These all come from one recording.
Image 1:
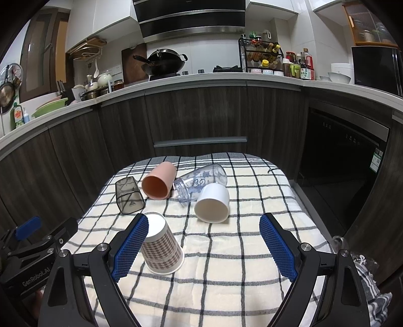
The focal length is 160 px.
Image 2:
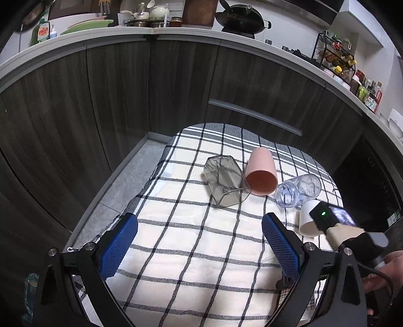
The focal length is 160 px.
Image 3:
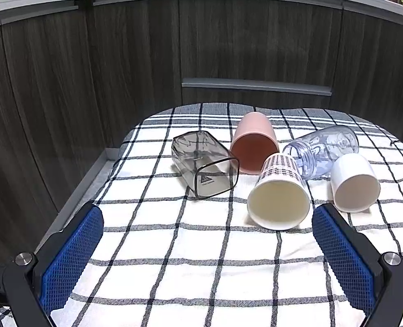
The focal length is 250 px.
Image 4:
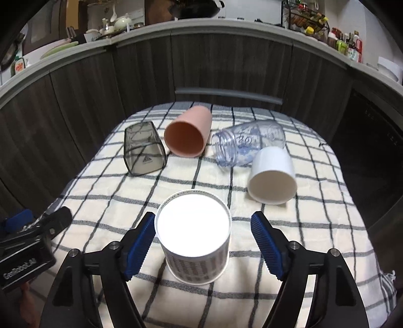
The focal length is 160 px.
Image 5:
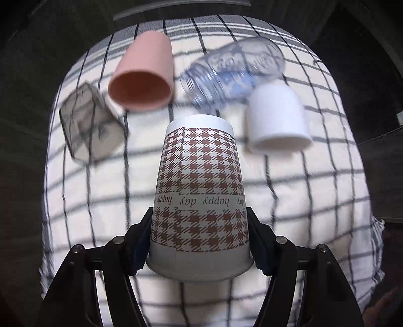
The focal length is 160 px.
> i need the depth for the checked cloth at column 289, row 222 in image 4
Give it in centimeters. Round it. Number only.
19
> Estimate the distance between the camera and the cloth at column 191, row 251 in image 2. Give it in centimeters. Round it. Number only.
23
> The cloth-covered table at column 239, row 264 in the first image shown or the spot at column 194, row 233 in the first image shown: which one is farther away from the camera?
spot at column 194, row 233 in the first image shown
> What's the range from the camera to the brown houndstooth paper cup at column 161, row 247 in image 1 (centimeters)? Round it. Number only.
19
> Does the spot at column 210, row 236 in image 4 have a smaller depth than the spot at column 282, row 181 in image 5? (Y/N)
Y
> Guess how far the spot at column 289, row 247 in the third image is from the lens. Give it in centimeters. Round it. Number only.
28
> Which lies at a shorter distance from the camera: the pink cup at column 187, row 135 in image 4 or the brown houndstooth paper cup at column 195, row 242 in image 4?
brown houndstooth paper cup
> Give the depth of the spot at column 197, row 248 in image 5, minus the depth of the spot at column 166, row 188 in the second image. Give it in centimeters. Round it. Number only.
-24
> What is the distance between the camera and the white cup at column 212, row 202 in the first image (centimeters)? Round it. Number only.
29
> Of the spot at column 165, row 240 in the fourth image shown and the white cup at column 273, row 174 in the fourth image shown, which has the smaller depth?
spot at column 165, row 240 in the fourth image shown
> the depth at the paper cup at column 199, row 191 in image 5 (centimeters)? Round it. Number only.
8
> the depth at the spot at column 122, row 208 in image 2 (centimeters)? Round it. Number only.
75
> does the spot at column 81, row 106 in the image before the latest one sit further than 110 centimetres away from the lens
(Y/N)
N
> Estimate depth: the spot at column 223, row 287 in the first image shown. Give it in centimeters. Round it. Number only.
19
